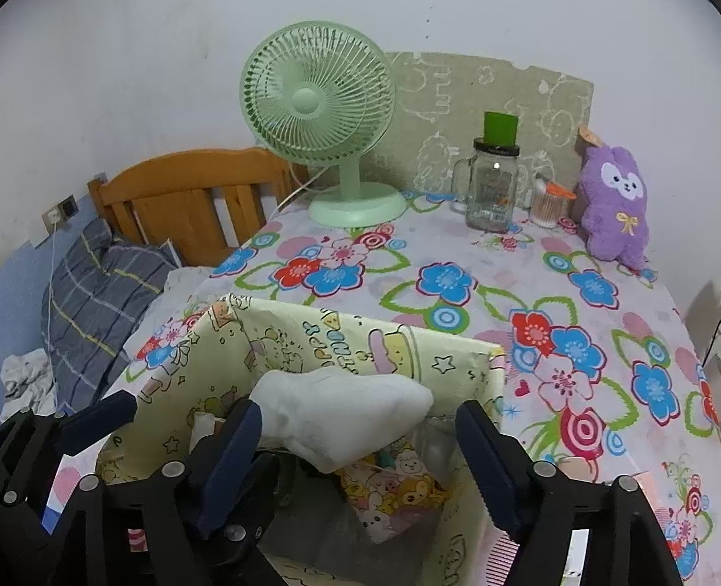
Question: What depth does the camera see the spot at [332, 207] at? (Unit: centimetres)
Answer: 51.6 cm

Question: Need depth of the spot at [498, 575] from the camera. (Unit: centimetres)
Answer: 12.8 cm

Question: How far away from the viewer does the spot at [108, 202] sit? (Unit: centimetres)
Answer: 87.5 cm

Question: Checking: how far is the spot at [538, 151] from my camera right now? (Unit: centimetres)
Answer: 47.3 cm

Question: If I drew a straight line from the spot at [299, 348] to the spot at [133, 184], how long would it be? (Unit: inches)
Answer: 38.2 in

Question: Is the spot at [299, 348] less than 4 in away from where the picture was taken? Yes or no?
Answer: no

